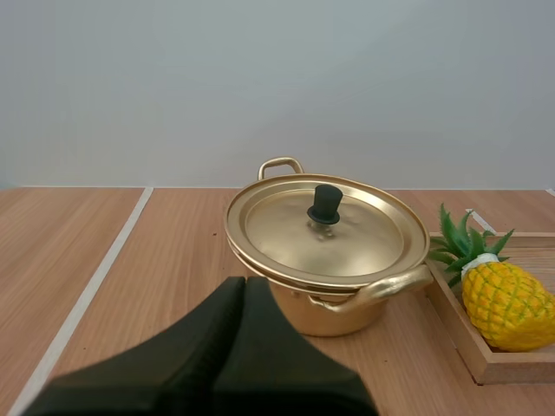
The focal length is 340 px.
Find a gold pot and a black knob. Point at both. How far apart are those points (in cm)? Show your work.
Gold pot: pixel (325, 259), depth ~ 24.6 cm
Black knob: pixel (327, 203), depth ~ 27.3 cm
Difference across the image ~ 4.2 cm
Depth difference = 27.3 - 24.6 = 2.7 cm
Distance = sqrt(difference across the image**2 + depth difference**2) = sqrt(4.2**2 + 2.7**2) = 5.0 cm
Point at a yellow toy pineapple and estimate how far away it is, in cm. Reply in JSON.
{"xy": [503, 299], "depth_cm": 23.7}
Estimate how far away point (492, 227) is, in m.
0.429
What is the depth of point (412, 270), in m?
0.207
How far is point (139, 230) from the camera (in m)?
0.397
